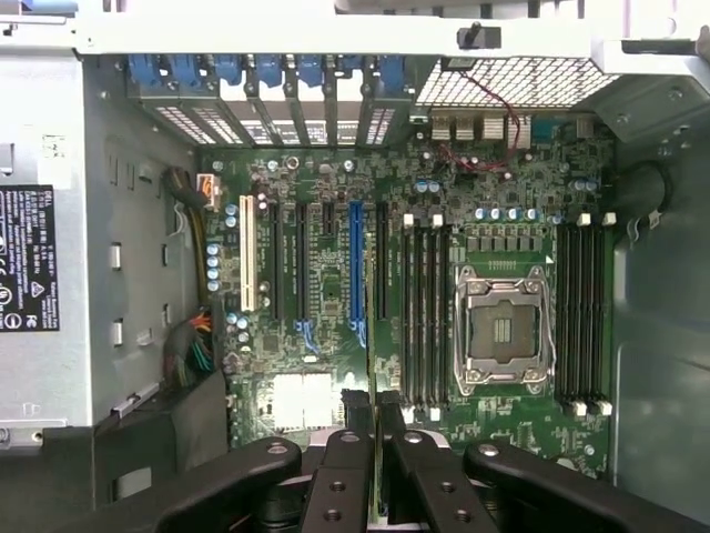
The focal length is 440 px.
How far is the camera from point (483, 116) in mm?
314

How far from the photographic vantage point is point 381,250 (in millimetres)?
333

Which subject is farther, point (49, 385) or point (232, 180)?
point (232, 180)

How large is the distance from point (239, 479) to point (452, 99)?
10.66 inches

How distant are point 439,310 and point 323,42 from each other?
0.219 m

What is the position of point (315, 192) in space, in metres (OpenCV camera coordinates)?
(-0.030, -0.061, 0.338)

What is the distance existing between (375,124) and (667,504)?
1.046ft

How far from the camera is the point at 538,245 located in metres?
0.343

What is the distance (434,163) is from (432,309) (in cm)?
11.3

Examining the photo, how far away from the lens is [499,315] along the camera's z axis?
34.4 centimetres

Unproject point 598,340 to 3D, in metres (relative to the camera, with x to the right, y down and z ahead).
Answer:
(0.196, 0.055, 0.348)

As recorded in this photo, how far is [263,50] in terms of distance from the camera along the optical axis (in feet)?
0.608

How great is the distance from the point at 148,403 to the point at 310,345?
12.2 cm

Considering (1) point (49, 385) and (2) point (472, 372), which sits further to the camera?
(2) point (472, 372)

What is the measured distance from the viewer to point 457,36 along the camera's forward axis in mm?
189

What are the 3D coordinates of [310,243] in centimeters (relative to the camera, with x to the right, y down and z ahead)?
(-3.4, -2.2, 34.0)

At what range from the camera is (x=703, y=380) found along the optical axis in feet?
0.862

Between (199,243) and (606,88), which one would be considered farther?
(199,243)

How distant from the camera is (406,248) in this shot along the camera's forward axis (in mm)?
341

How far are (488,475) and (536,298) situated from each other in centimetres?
27.2

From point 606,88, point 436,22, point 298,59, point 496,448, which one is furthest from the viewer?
point 606,88

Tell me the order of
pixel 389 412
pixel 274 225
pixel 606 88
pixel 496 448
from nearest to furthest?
pixel 496 448, pixel 389 412, pixel 606 88, pixel 274 225

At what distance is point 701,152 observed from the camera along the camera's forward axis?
26.2 cm
